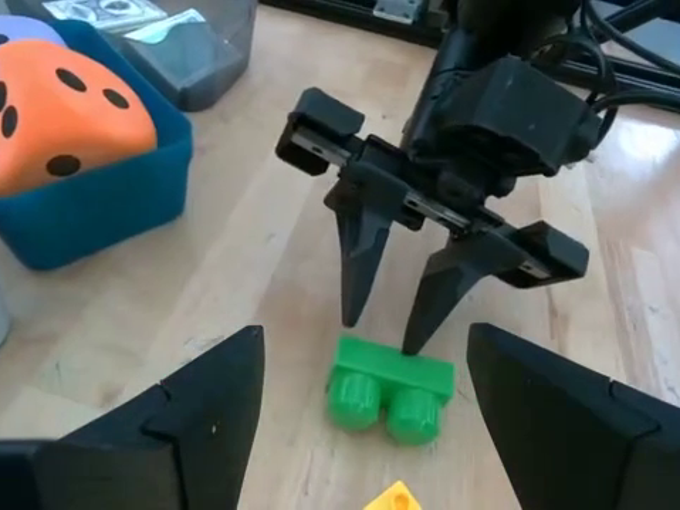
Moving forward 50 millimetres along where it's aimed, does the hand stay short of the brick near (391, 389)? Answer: yes
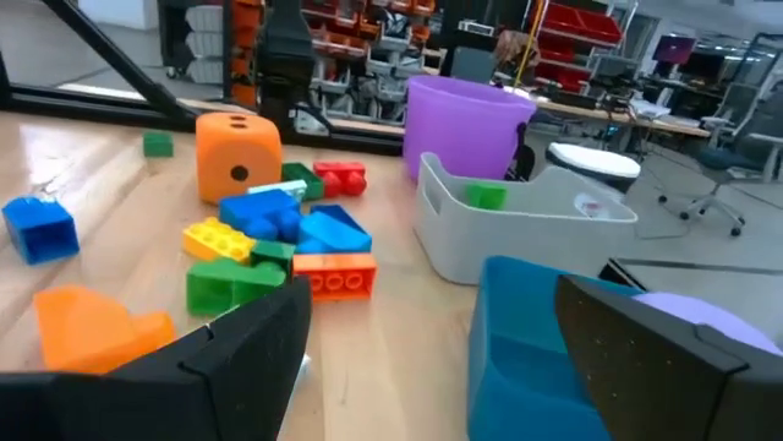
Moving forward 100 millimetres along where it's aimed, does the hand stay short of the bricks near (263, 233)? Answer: yes
